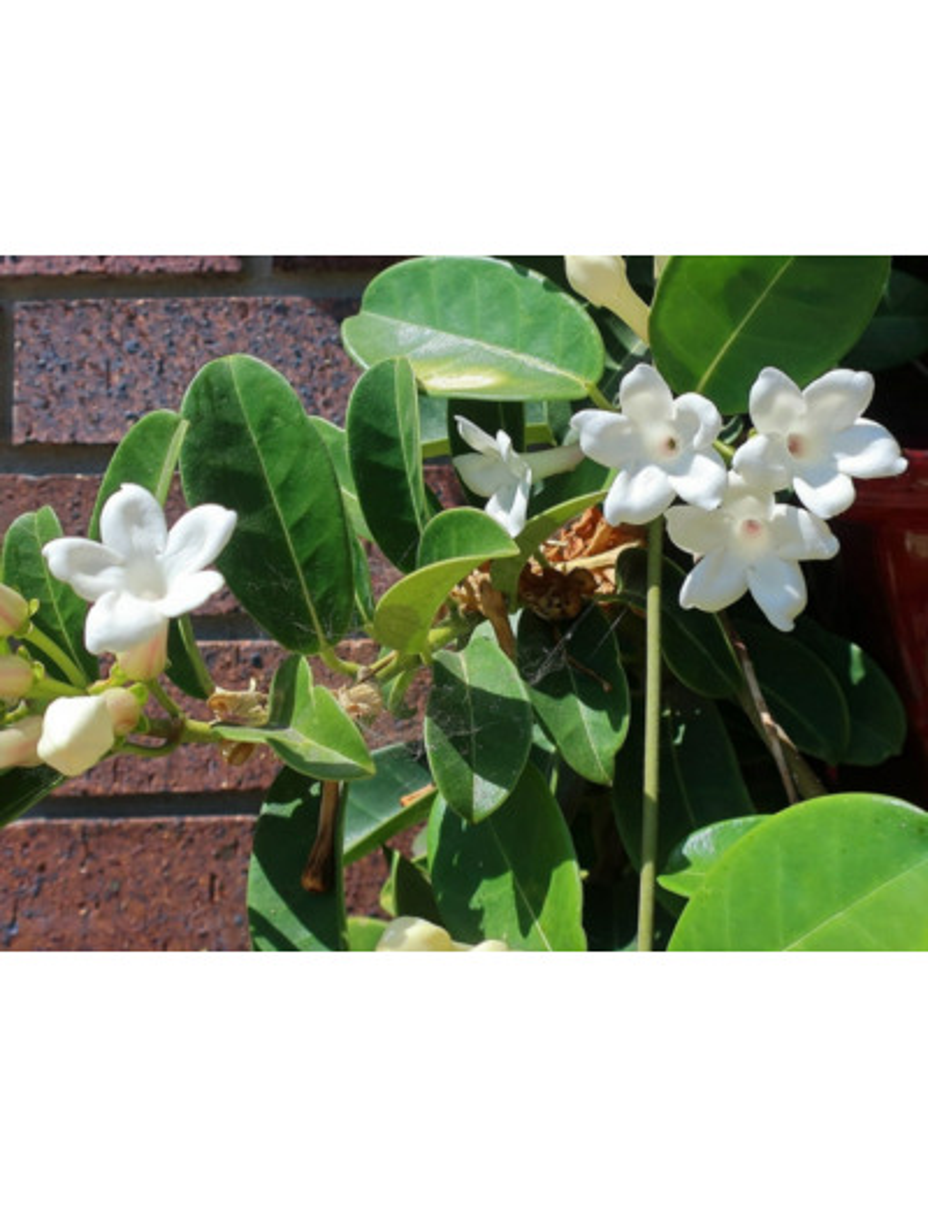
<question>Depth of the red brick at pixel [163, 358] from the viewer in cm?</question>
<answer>Its depth is about 92.8 centimeters.</answer>
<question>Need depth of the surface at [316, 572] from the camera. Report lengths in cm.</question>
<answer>About 67.7 centimeters.</answer>
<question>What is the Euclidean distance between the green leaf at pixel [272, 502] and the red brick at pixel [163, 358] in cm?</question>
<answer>The distance is about 27.7 centimeters.</answer>
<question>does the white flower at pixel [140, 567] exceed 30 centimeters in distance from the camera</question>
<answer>yes</answer>
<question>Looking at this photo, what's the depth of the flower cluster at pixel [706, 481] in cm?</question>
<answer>Estimated at 62.4 centimeters.</answer>
